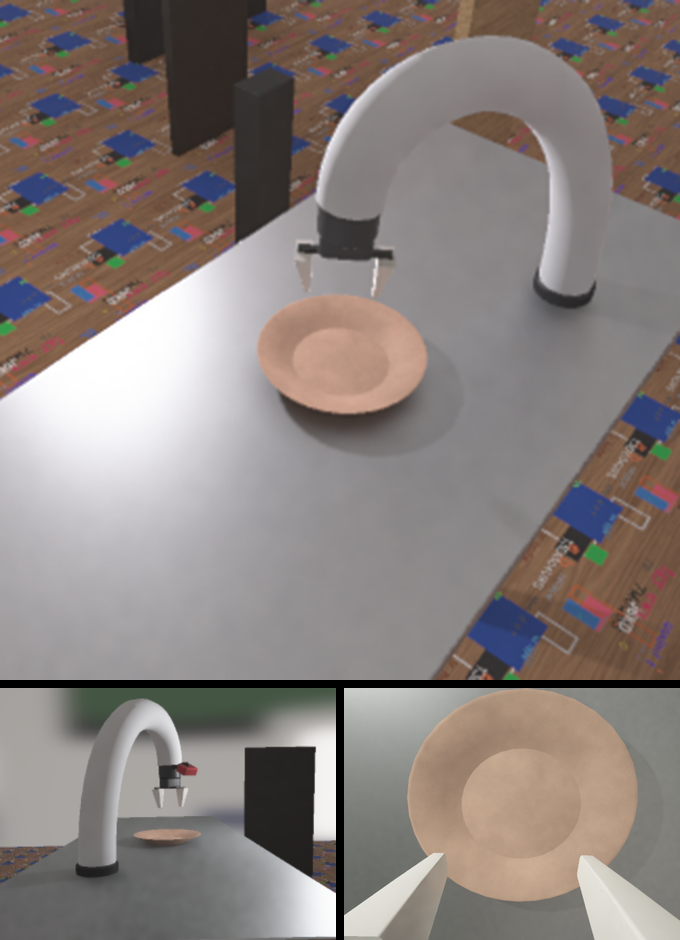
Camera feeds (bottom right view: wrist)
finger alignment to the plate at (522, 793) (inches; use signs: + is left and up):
(-0.3, 0.2)
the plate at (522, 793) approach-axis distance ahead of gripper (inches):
4.2
